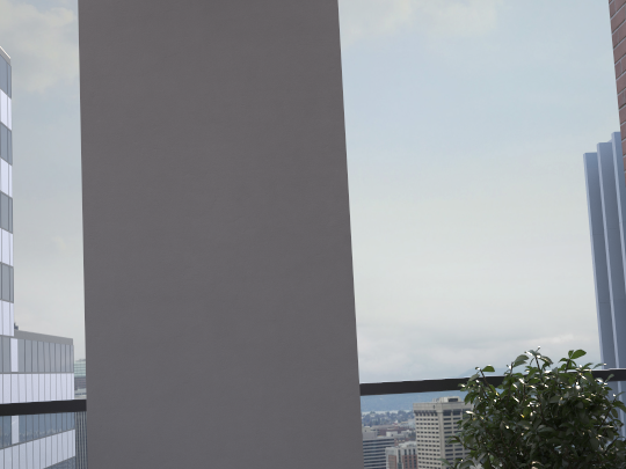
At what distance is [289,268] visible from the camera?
386 cm

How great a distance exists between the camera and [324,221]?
3.89 m

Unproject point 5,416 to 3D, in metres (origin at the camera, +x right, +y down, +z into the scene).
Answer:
(-1.21, 0.72, 4.10)

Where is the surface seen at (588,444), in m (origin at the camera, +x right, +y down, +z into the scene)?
(0.96, 0.73, 3.56)

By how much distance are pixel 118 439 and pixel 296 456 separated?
2.12ft

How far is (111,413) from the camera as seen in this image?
377 centimetres

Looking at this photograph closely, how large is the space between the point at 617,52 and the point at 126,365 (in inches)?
102

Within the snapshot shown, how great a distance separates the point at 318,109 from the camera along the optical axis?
3944mm

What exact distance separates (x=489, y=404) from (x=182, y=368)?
1129mm

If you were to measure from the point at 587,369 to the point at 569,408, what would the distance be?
0.27m

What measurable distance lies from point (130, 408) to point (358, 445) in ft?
2.78

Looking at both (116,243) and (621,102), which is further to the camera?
(621,102)

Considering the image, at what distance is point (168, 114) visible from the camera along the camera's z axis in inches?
155

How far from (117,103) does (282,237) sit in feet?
2.66

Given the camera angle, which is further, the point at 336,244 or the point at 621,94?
the point at 621,94

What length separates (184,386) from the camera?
379 cm

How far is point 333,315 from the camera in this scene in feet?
12.6

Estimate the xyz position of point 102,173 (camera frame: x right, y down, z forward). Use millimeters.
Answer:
(-790, -231, 3889)

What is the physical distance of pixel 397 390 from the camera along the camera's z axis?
413 centimetres

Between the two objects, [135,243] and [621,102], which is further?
[621,102]

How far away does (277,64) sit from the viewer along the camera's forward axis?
396 centimetres
